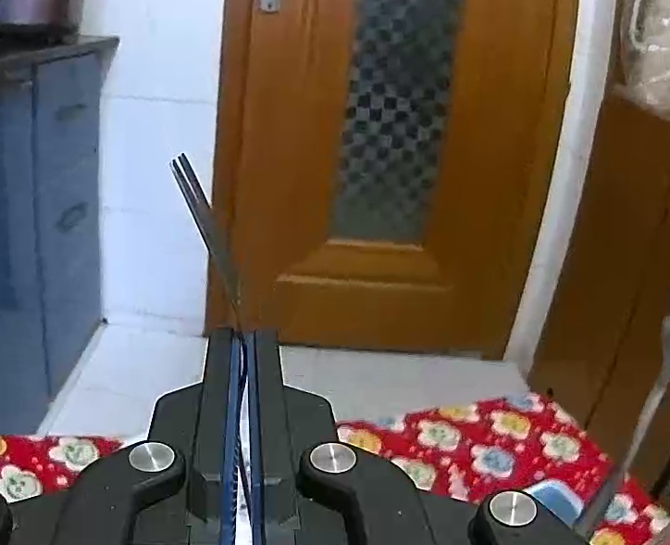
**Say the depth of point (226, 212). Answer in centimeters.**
Maybe 140.9 cm.

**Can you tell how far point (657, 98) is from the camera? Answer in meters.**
It's about 1.061 m away.

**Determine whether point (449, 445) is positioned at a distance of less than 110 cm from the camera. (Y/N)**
Y

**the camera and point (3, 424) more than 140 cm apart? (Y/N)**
N

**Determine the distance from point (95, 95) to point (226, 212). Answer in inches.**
roughly 17.2 in

